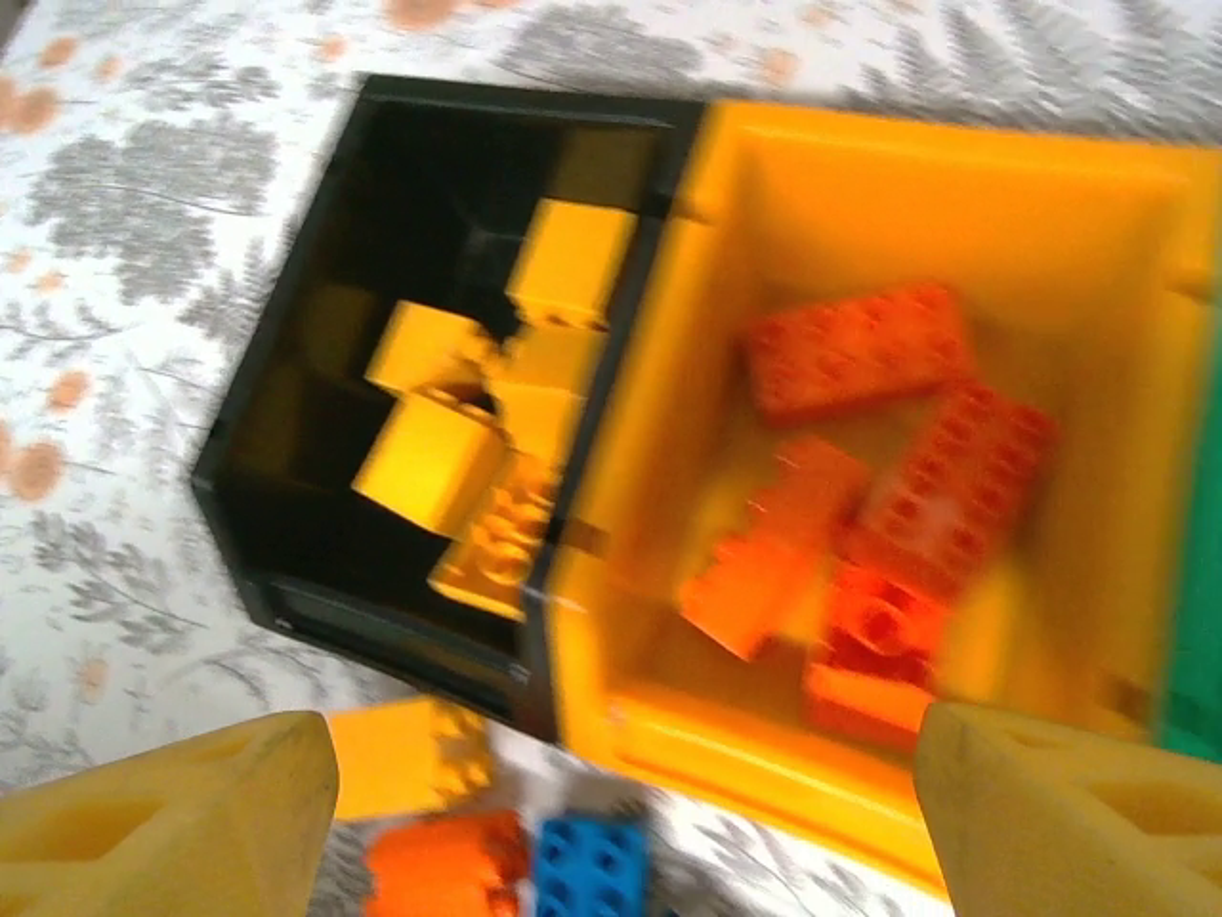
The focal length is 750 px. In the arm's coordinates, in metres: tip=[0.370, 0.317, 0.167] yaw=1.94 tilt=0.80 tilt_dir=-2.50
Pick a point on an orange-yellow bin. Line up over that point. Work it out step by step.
Orange-yellow bin: pixel (898, 182)
Spot straight below the gripper: (735, 724)
Error right in the picture ≈ 0.055 m
Error up in the picture ≈ 0.132 m
Picture right, in the arm's axes = (cos(yaw), sin(yaw)) = (cos(1.94), sin(1.94)) = (-0.361, 0.933)
Picture up, in the arm's axes = (-sin(yaw), cos(yaw)) = (-0.933, -0.361)
Move = error right × picture right + error up × picture up = 0.055 × (-0.361, 0.933) + 0.132 × (-0.933, -0.361) = (-0.143, 0.004) m
Target = tip + move = (0.370, 0.317) + (-0.143, 0.004) = (0.227, 0.321) m
Length of the move = √((-0.143)² + 0.004²) = 0.143 m
Lined up to begin with (within 0.02 m)? 0.143 ≥ 0.02, so no
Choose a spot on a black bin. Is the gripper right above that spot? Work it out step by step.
Black bin: pixel (289, 430)
Spot straight below the gripper: (735, 724)
Error right in the picture ≈ -0.132 m
Error up in the picture ≈ 0.090 m
Picture right, in the arm's axes = (cos(yaw), sin(yaw)) = (cos(1.94), sin(1.94)) = (-0.361, 0.933)
Picture up, in the arm's axes = (-sin(yaw), cos(yaw)) = (-0.933, -0.361)
Move = error right × picture right + error up × picture up = -0.132 × (-0.361, 0.933) + 0.090 × (-0.933, -0.361) = (-0.036, -0.156) m
Target = tip + move = (0.370, 0.317) + (-0.036, -0.156) = (0.334, 0.161) m
Length of the move = √((-0.036)² + (-0.156)²) = 0.160 m
Lined up (within 0.02 m)? 0.160 ≥ 0.02, so no
